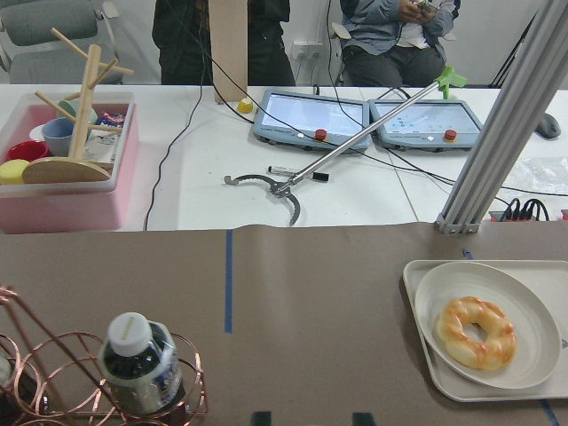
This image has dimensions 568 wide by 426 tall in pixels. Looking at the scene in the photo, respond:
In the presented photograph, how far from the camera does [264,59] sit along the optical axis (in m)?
1.38

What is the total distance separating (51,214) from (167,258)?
0.28 metres

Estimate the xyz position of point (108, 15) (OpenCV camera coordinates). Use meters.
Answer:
(-0.844, -0.962, 1.979)

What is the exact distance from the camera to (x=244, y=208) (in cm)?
88.6

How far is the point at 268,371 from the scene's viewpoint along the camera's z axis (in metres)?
0.53

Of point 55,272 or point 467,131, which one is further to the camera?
point 467,131

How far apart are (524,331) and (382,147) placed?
23.73 inches

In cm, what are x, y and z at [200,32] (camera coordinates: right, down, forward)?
(-27.1, -59.0, 133.0)

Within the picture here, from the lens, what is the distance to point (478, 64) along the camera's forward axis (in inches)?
104.64

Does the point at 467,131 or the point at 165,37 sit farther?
the point at 165,37

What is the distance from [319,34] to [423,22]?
2.234ft

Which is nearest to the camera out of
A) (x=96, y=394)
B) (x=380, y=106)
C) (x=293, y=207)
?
(x=96, y=394)

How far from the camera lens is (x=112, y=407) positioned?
48.2cm

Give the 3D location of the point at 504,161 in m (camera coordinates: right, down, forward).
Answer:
(0.329, -0.080, 0.616)

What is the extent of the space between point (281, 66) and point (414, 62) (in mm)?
809

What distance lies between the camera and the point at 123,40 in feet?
7.39

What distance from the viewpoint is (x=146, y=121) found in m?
1.10

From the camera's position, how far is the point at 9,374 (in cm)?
39.2

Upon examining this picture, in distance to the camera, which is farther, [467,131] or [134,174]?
[467,131]

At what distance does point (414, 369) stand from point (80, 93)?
2.606 ft

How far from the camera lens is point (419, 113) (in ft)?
3.80

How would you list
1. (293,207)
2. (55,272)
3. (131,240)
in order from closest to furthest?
(55,272)
(131,240)
(293,207)

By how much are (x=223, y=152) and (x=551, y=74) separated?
27.63 inches
